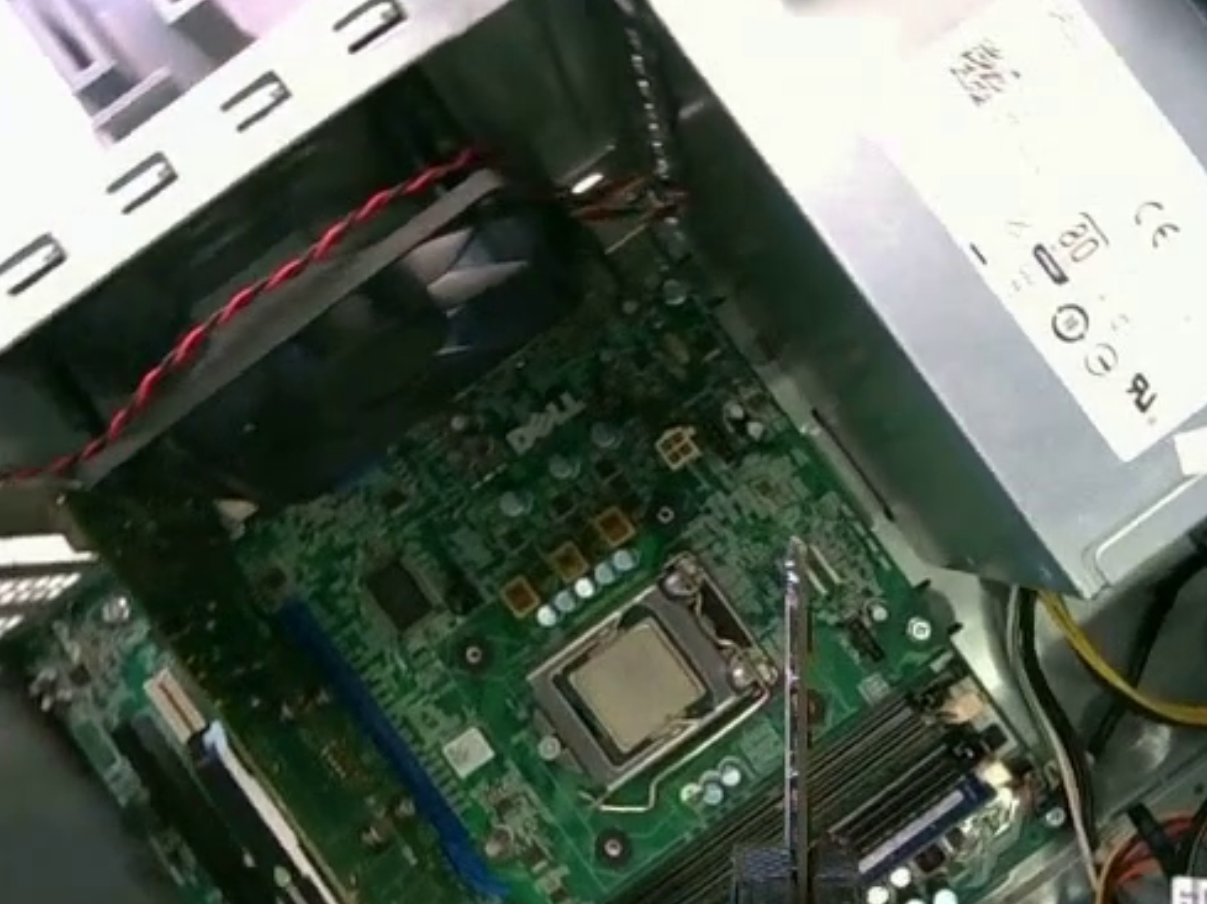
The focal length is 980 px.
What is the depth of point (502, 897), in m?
0.306
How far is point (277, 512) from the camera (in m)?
0.308
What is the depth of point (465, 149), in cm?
17.6
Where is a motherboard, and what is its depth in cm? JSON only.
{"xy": [438, 719], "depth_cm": 30.8}
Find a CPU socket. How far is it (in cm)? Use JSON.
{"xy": [657, 670], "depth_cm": 30.2}
